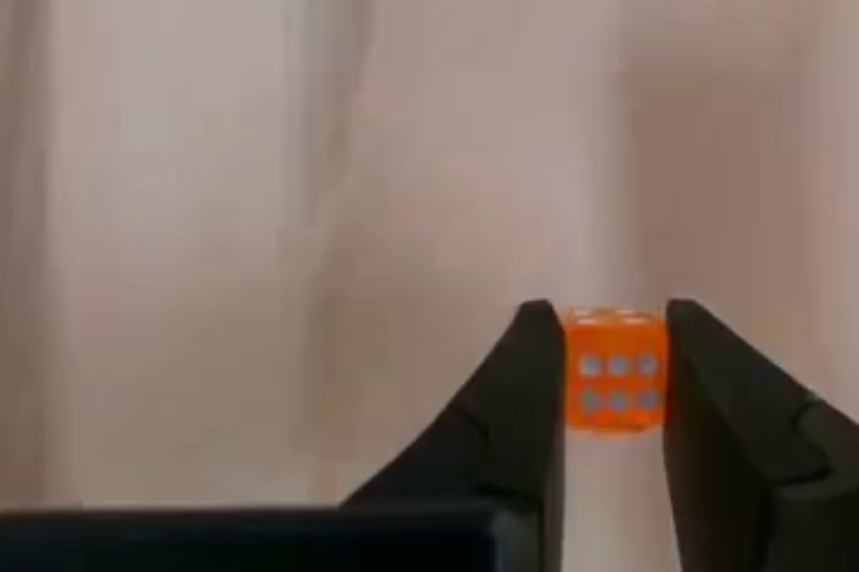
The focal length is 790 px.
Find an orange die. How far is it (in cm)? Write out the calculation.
Position in the image: (615, 333)
Opposite edges: (615, 309), (615, 431)
Apparent size = 431 − 309 = 122 px
True size ≈ 1.4 cm
Depth = focal length × true size / apparent size = 790 × 1.4 / 122 = 9.1 cm
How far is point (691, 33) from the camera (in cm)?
14.0
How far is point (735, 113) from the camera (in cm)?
14.0
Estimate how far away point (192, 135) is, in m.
0.13
